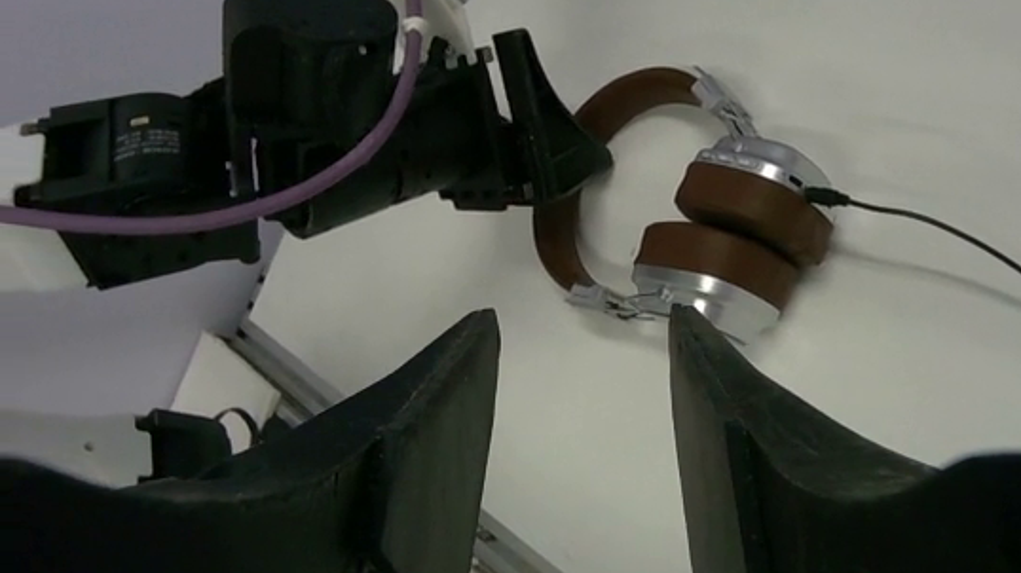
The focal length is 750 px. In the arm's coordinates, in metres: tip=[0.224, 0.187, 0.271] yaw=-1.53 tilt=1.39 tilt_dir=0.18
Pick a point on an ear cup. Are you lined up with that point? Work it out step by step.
Ear cup: at (739, 202)
Spot straight below the gripper: (943, 473)
Error right in the picture ≈ -0.047 m
Error up in the picture ≈ 0.119 m
Picture right, in the arm's axes = (cos(yaw), sin(yaw)) = (cos(-1.53), sin(-1.53)) = (0.041, -0.999)
Picture up, in the arm's axes = (-sin(yaw), cos(yaw)) = (0.999, 0.041)
Move = error right * picture right + error up * picture up = -0.047 * (0.041, -0.999) + 0.119 * (0.999, 0.041) = (0.117, 0.052) m
Target = tip + move = (0.224, 0.187) + (0.117, 0.052) = (0.341, 0.239) m
Distance to move = sqrt(0.117^2 + 0.052^2) = 0.128 m
Lined up (within 0.02 m)? 0.128 >= 0.02, so no
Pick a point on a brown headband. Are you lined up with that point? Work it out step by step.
Brown headband: at (653, 88)
Spot straight below the gripper: (943, 473)
Error right in the picture ≈ -0.119 m
Error up in the picture ≈ 0.244 m
Picture right, in the arm's axes = (cos(yaw), sin(yaw)) = (cos(-1.53), sin(-1.53)) = (0.041, -0.999)
Picture up, in the arm's axes = (-sin(yaw), cos(yaw)) = (0.999, 0.041)
Move = error right * picture right + error up * picture up = -0.119 * (0.041, -0.999) + 0.244 * (0.999, 0.041) = (0.239, 0.129) m
Target = tip + move = (0.224, 0.187) + (0.239, 0.129) = (0.463, 0.316) m
Distance to move = sqrt(0.239^2 + 0.129^2) = 0.272 m
Lined up (within 0.02 m)? 0.272 >= 0.02, so no
